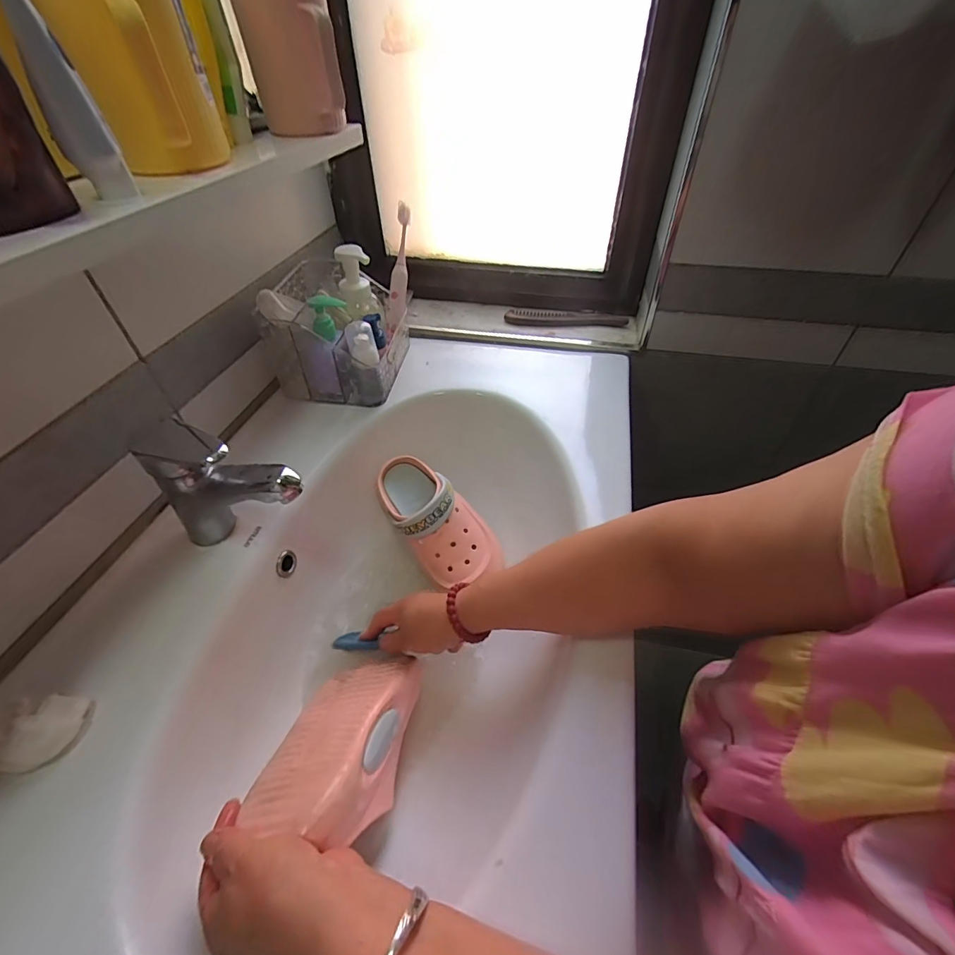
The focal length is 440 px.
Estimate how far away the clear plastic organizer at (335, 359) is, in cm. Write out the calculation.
Endpoints: (258, 330), (408, 330)
Real size ≈ 21.0 cm
Apparent size = 408 - 258 = 150 px
Depth = focal length * real size / apparent size = 440 * 21.0 / 150 = 61.6 cm
